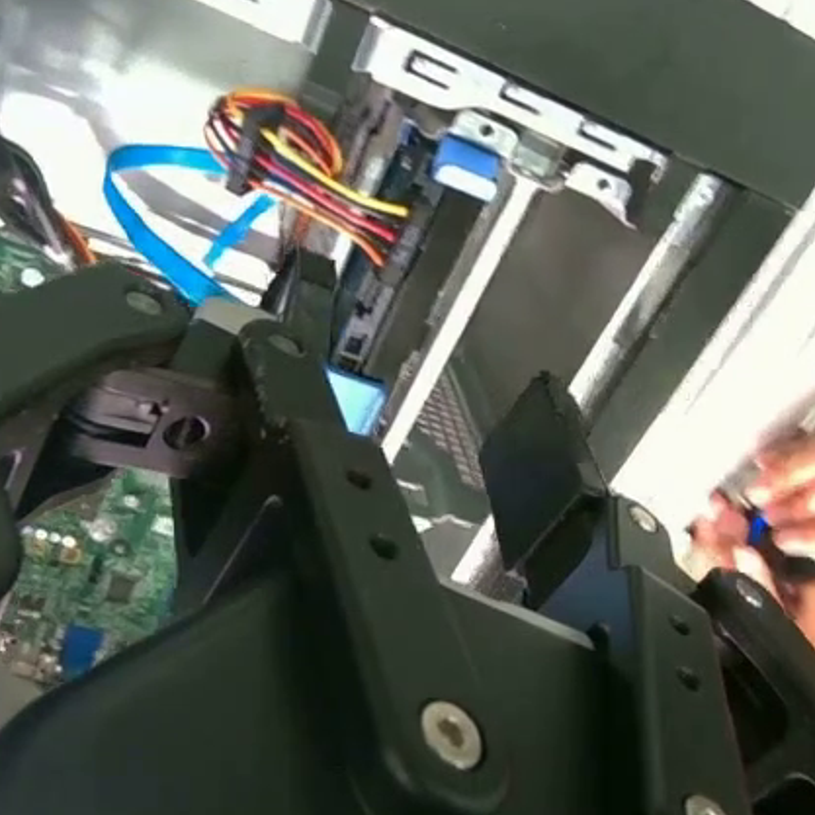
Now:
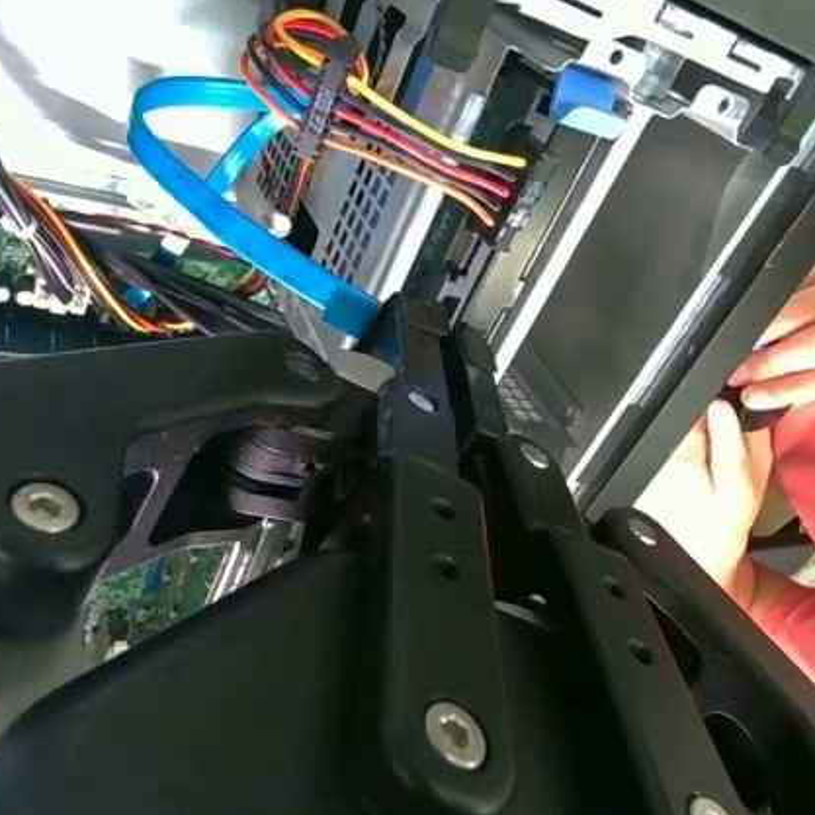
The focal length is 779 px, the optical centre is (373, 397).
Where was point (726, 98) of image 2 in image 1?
[604, 178]
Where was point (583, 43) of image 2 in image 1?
[451, 115]
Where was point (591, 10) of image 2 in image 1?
[438, 83]
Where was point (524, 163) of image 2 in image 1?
[406, 212]
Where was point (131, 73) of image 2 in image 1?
hidden
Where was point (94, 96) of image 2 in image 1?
[159, 171]
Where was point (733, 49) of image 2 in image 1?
[583, 129]
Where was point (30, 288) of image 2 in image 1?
hidden
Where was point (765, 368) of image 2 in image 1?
[802, 507]
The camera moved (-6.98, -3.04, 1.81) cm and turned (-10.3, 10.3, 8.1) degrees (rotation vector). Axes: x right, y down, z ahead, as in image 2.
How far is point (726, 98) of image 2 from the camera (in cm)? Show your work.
Same point in image 1: (604, 178)
Lens distortion: small
With the camera's turn undone = (604, 178) rotated by (10.3, -10.3, -8.1) degrees = (425, 5)
Disparity in x = 425 - 726 = -301 px
Pixels from centre = 425 - 373 = 52 px
Depth = (focal length · move right - pixels from centre · move ahead) / disparity = (779 · (-6.98) - 52 · 1.81) / (-301) = (-5437.42 - 94.12) / (-301) = -5531.54 / (-301) = 18.4 cm
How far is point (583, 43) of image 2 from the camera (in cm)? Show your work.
Same point in image 1: (451, 115)
Lens distortion: small
With the camera's turn undone = (451, 115) rotated by (10.3, -10.3, -8.1) degrees = (256, -56)
Disparity in x = 256 - 583 = -327 px
Pixels from centre = 256 - 373 = -117 px
Depth = (focal length · move right - pixels from centre · move ahead) / disparity = (779 · (-6.98) - (-117) · 1.81) / (-327) = (-5437.42 - (-211.77)) / (-327) = -5225.65 / (-327) = 16.0 cm
